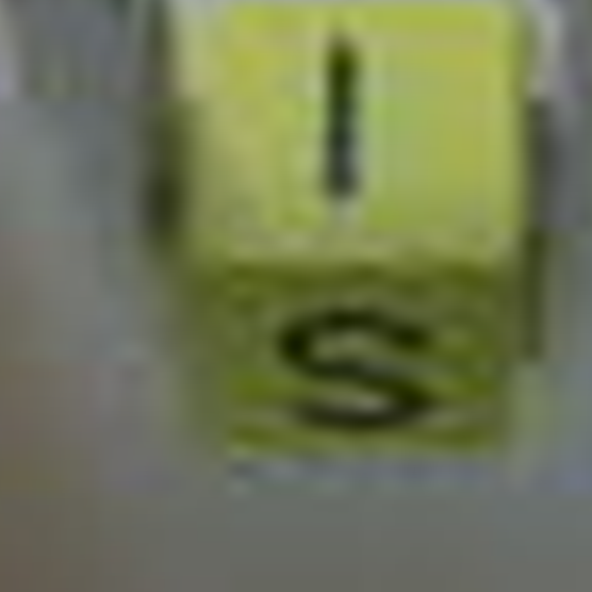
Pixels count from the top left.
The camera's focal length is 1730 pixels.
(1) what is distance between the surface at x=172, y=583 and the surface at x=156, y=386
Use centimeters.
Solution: About 5.3 cm
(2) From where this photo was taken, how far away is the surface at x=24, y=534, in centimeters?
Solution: About 40.2 cm
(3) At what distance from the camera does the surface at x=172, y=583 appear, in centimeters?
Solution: About 39.7 cm
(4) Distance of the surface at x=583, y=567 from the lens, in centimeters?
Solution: About 36.1 cm
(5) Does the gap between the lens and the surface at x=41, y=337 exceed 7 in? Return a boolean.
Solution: True
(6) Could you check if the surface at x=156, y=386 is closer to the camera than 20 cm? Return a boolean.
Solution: False
